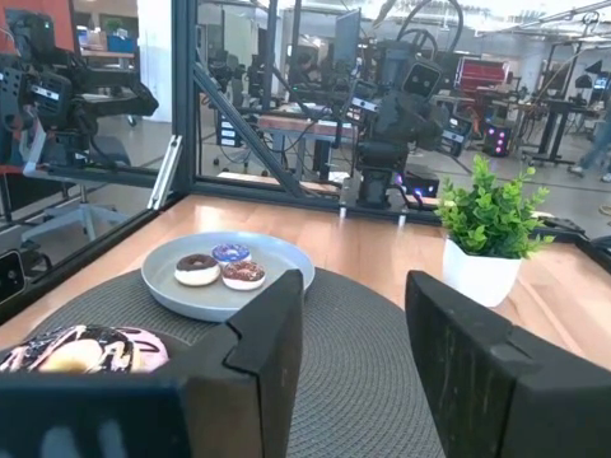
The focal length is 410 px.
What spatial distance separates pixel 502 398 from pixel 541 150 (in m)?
4.114

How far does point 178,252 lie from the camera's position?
50.9cm

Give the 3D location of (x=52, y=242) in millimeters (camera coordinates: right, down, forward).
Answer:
(-1421, 75, 2337)

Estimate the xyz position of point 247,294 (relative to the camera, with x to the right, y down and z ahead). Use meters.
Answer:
(-0.063, 0.071, 0.452)

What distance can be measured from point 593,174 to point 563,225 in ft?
11.447

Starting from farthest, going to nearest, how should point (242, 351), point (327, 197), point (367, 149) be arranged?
1. point (327, 197)
2. point (367, 149)
3. point (242, 351)

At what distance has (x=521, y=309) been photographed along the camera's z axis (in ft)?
1.605

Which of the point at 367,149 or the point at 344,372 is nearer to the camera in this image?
the point at 344,372

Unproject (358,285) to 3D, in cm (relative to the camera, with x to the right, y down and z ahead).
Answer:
(6.4, 6.9, 50.4)

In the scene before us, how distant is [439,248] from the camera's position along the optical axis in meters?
0.648

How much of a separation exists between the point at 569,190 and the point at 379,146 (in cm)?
353.2

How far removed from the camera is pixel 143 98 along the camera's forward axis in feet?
2.602

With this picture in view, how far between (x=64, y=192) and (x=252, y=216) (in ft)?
9.048

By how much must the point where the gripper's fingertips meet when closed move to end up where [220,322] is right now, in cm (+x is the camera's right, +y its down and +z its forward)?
(-9.2, 7.1, 28.8)

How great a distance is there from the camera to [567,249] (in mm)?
699

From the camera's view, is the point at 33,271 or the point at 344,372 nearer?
the point at 344,372

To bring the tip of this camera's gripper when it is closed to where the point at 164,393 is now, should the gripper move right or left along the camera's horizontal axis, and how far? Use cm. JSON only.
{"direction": "left", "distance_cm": 2.3}

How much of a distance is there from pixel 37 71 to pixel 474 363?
783mm

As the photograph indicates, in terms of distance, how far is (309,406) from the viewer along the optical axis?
12.41 inches

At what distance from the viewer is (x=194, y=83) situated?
29.19 inches

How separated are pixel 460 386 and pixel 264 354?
0.123 feet

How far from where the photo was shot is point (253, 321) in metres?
0.077

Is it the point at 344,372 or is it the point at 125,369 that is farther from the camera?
the point at 344,372

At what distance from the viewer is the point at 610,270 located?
62.1 cm

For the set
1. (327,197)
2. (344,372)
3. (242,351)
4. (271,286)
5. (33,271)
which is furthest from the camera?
(327,197)

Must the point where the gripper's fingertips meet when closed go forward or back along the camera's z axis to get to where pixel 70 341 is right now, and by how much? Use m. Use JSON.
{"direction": "forward", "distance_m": 0.156}

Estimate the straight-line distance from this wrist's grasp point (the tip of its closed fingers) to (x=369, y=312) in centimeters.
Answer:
35.3
